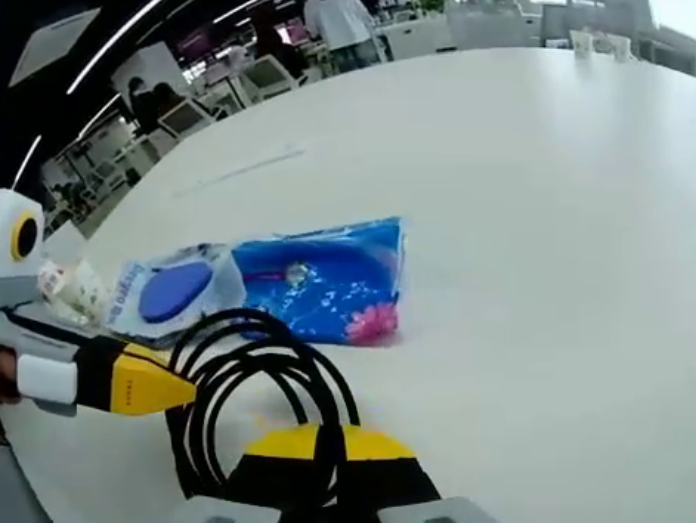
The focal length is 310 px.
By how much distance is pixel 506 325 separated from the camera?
164 mm

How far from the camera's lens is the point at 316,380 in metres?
0.14

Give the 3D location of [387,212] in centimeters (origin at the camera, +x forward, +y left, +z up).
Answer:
(27.2, -3.5, 4.4)

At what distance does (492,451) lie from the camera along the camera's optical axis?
0.12 m

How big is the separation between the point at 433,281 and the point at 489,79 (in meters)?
0.51

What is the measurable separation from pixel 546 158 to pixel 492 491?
0.30 meters

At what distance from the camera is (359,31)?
210.5 centimetres

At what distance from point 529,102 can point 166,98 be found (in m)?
3.02

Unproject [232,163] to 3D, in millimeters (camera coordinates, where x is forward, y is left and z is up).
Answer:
(536, 212, 188)

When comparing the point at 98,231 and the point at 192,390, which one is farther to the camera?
the point at 98,231

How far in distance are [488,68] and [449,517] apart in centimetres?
73.8

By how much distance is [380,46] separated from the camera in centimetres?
240.4

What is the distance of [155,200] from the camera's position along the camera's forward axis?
23.52 inches

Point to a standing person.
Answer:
(340, 15)

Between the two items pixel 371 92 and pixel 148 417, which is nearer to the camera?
pixel 148 417

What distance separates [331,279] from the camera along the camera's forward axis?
8.53 inches

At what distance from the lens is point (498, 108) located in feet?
1.22

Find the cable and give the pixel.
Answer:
(254,387)

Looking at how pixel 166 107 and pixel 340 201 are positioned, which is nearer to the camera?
pixel 340 201
